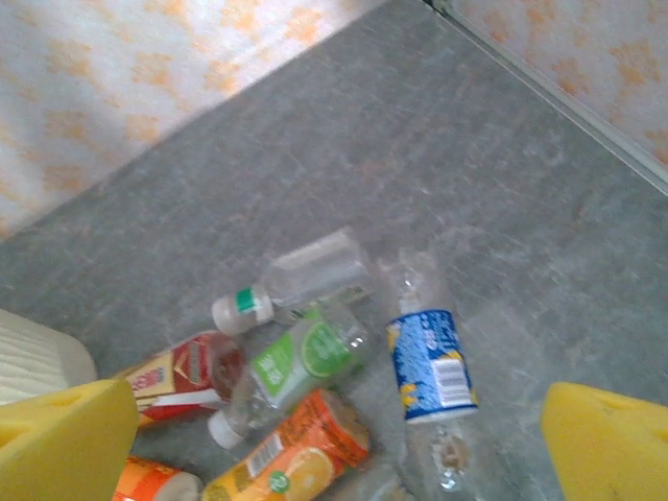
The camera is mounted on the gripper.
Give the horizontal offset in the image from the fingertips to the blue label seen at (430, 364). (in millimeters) Looks like 68 mm to the right.
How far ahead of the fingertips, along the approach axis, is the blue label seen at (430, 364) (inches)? Something like 6.6 in.
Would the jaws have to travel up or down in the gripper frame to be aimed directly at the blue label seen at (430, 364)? It's down in the gripper's frame.
